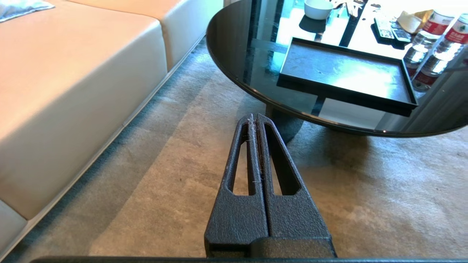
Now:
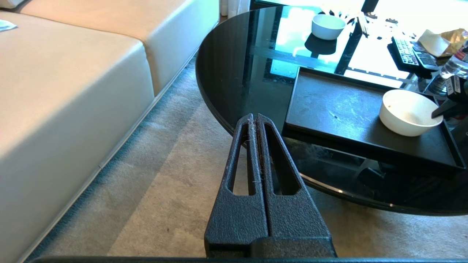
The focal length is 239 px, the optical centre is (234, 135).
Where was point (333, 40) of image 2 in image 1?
[323, 20]
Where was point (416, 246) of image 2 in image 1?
[393, 195]
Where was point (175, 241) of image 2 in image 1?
[187, 188]
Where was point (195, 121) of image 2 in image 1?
[202, 96]
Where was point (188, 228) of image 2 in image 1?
[197, 178]
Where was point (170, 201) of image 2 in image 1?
[182, 158]
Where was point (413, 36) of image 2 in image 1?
[393, 18]
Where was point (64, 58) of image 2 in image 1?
[97, 30]
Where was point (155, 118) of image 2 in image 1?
[167, 93]
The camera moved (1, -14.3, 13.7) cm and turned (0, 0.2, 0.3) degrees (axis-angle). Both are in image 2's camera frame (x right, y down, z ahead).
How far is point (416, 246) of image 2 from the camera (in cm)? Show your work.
Same point in image 1: (393, 195)
Lens distortion: small
Corrected for the turn = (393, 195) rotated by (0, -0.2, -0.3) degrees = (392, 194)
Shift in y = 194 - 246 = -52 px
Pixels from centre = 194 - 135 = 59 px
Depth = (focal length × move down - pixels from centre × move ahead) / shift = (239 × (-14.3) - 59 × 13.7) / (-52) = (-3417.7 - 808.3) / (-52) = -4226 / (-52) = 81.3 cm
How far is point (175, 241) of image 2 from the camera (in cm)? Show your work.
Same point in image 1: (187, 188)
Lens distortion: small
Corrected for the turn = (187, 188) rotated by (0, -0.2, -0.3) degrees = (186, 188)
Shift in y = 188 - 241 = -53 px
Pixels from centre = 188 - 135 = 53 px
Depth = (focal length × move down - pixels from centre × move ahead) / shift = (239 × (-14.3) - 53 × 13.7) / (-53) = (-3417.7 - 726.1) / (-53) = -4143.8 / (-53) = 78.2 cm
